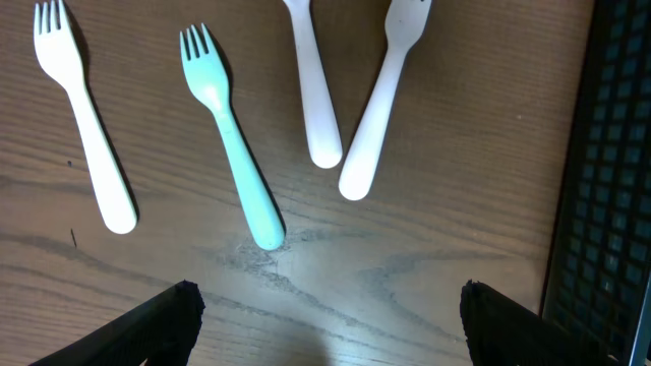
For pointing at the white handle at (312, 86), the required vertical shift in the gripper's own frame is up.
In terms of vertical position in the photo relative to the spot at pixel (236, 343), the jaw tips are further up.
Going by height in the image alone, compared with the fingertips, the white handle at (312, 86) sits higher.
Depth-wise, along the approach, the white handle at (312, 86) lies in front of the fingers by 0.151 metres.
